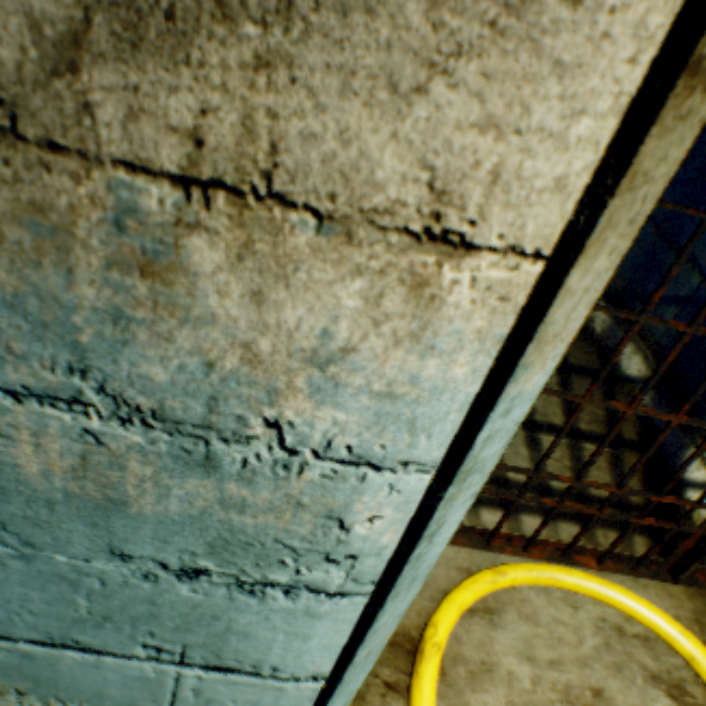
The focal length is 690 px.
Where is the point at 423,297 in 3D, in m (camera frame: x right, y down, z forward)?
(0.07, -0.06, 0.79)

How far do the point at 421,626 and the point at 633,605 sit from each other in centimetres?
83

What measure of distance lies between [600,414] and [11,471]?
120 inches

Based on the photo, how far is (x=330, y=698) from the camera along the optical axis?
1370 mm

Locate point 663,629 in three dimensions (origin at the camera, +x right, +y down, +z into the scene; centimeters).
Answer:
(111, 100, 244)

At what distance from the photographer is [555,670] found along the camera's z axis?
223cm

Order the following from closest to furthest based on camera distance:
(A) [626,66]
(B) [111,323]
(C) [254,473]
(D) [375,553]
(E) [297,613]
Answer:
(A) [626,66] < (B) [111,323] < (C) [254,473] < (D) [375,553] < (E) [297,613]

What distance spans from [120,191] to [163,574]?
67 cm

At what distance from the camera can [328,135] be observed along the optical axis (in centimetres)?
69

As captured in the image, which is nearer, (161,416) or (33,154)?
(33,154)

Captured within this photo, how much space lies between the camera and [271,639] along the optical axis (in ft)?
4.04

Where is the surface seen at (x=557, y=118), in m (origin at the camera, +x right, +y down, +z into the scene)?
(0.18, -0.21, 0.69)

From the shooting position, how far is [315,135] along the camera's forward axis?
0.69 m

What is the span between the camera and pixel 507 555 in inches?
100

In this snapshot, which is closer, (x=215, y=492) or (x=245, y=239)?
(x=245, y=239)

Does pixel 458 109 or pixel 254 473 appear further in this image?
pixel 254 473

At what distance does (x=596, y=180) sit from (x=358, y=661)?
1006 millimetres

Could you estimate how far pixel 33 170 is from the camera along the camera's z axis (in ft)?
2.29

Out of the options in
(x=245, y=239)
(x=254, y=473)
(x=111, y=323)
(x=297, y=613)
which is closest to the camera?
(x=245, y=239)

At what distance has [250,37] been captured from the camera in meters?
0.64

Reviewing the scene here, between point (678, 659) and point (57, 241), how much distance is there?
2530 millimetres

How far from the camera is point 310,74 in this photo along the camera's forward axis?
65 centimetres

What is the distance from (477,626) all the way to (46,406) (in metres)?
1.84
